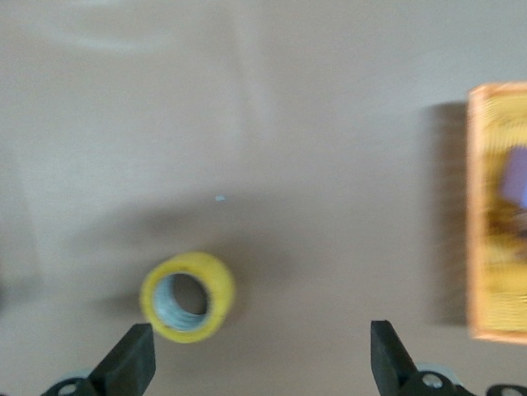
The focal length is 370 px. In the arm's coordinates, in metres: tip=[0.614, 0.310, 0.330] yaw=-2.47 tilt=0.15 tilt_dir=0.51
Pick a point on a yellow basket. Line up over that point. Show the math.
Yellow basket: at (521, 303)
Spot straight below the gripper: (314, 215)
Offset right in the picture: about 0.253 m
Offset up in the picture: about -0.104 m
Picture right, in the arm's axes = (cos(yaw), sin(yaw)) = (cos(-2.47), sin(-2.47)) = (-0.783, -0.622)
Picture up, in the arm's axes = (-sin(yaw), cos(yaw)) = (0.622, -0.783)
Move = offset right * picture right + offset up * picture up = 0.253 * (-0.783, -0.622) + (-0.104) * (0.622, -0.783) = (-0.263, -0.076) m
New position = tip + move = (0.614, 0.310) + (-0.263, -0.076) = (0.351, 0.234) m
Length of the move = sqrt((-0.263)^2 + (-0.076)^2) = 0.274 m
Lined up before the move (within 0.02 m)? 0.274 >= 0.02, so no
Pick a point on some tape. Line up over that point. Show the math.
Tape: at (184, 326)
Spot straight below the gripper: (314, 215)
Offset right in the picture: about -0.171 m
Offset up in the picture: about -0.146 m
Picture right, in the arm's axes = (cos(yaw), sin(yaw)) = (cos(-2.47), sin(-2.47)) = (-0.783, -0.622)
Picture up, in the arm's axes = (-sin(yaw), cos(yaw)) = (0.622, -0.783)
Move = offset right * picture right + offset up * picture up = -0.171 * (-0.783, -0.622) + (-0.146) * (0.622, -0.783) = (0.043, 0.221) m
New position = tip + move = (0.614, 0.310) + (0.043, 0.221) = (0.657, 0.531) m
Length of the move = sqrt(0.043^2 + 0.221^2) = 0.225 m
Lined up before the move (within 0.02 m)? 0.225 >= 0.02, so no
